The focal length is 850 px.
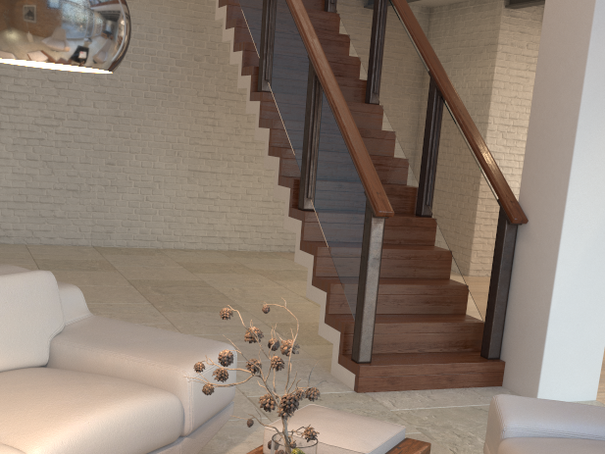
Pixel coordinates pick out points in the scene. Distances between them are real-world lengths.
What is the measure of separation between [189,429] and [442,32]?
8.07 m

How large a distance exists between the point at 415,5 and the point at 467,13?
0.89 meters

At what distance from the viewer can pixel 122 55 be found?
183cm

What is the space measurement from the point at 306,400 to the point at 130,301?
8.75ft

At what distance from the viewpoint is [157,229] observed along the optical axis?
9865mm

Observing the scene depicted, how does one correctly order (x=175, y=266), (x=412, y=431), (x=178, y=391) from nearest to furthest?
1. (x=178, y=391)
2. (x=412, y=431)
3. (x=175, y=266)

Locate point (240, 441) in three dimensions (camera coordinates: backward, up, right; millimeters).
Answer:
(-3881, -990, -288)

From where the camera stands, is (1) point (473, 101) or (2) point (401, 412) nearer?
(2) point (401, 412)

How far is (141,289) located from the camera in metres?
7.36

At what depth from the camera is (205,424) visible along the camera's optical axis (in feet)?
11.3

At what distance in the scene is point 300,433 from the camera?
6.44 feet

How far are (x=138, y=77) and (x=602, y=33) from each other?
599 centimetres

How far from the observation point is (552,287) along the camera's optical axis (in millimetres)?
4783

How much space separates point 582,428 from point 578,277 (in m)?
1.95

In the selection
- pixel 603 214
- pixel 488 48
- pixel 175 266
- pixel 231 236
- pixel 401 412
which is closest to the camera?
pixel 401 412

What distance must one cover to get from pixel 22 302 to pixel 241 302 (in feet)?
12.2

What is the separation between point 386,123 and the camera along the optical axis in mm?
10751

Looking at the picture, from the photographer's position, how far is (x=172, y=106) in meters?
9.76

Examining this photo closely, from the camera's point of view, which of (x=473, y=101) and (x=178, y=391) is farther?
(x=473, y=101)

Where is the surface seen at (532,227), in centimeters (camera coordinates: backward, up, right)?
(-499, 0, 135)

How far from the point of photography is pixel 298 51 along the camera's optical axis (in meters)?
5.96

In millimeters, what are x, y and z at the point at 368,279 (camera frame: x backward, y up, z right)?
(-4789, -297, 368)

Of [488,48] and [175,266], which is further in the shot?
[488,48]
